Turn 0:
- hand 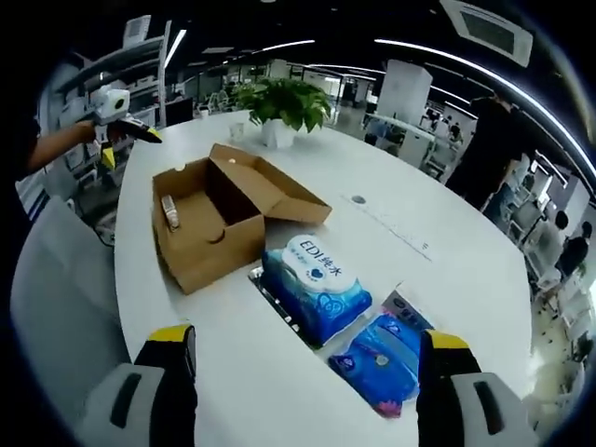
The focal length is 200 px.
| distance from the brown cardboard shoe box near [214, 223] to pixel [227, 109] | 5827mm |
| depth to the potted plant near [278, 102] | 567mm |
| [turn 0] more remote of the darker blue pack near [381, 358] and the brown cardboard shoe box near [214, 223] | the brown cardboard shoe box |
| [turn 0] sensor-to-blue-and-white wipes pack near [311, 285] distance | 224mm |
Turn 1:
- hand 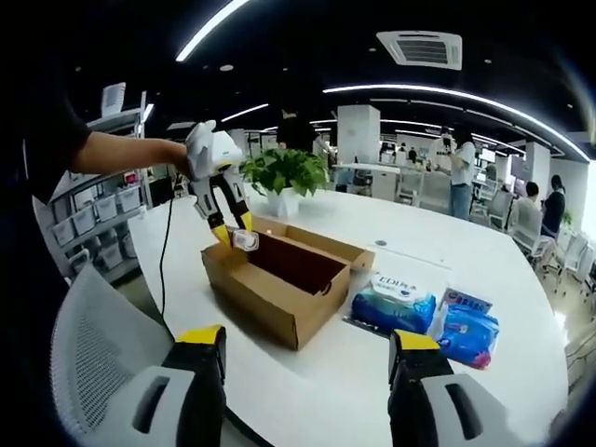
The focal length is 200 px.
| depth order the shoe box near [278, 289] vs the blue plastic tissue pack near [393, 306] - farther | the shoe box |
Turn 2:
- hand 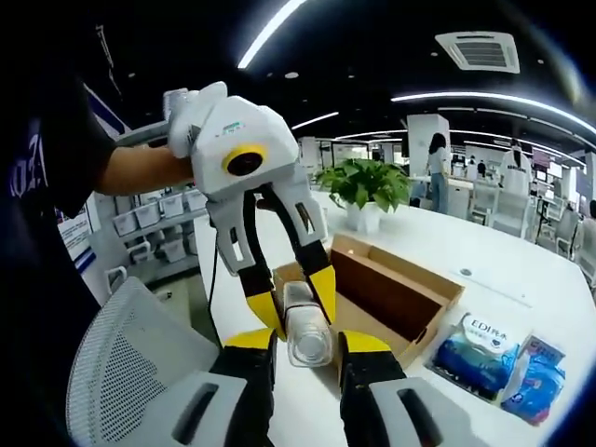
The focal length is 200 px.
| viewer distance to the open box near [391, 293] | 323mm |
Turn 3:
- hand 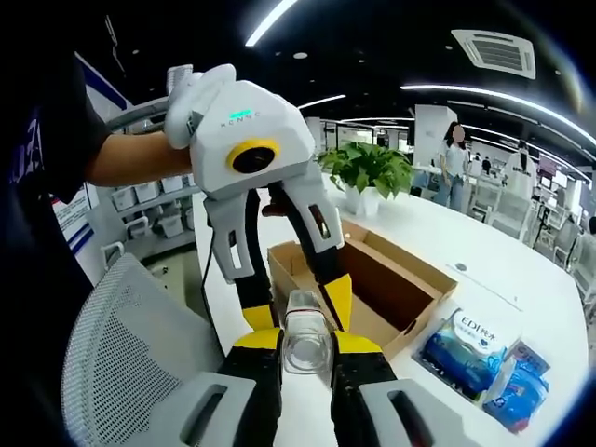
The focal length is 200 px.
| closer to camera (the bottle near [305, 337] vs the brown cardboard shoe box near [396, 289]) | the bottle |
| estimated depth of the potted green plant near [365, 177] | 620mm |
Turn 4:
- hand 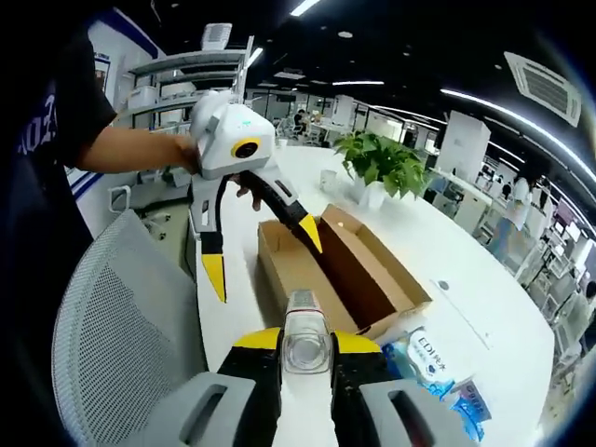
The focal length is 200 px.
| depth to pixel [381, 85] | 3859mm |
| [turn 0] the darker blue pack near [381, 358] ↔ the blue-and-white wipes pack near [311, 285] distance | 122mm |
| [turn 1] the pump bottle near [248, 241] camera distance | 288mm |
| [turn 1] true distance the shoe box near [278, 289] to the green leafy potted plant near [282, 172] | 498mm |
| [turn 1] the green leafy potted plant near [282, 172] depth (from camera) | 749mm |
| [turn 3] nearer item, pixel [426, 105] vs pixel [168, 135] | pixel [168, 135] |
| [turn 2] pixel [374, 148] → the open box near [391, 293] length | 6089mm |
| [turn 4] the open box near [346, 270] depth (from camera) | 388mm |
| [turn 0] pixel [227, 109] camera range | 4382mm |
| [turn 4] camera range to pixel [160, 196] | 1356mm |
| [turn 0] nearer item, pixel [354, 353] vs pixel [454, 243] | pixel [354, 353] |
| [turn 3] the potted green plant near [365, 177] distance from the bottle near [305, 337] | 615mm |
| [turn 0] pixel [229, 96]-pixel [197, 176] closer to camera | pixel [197, 176] |
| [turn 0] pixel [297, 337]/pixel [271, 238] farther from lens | pixel [271, 238] |
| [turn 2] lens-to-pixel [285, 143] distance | 109mm |
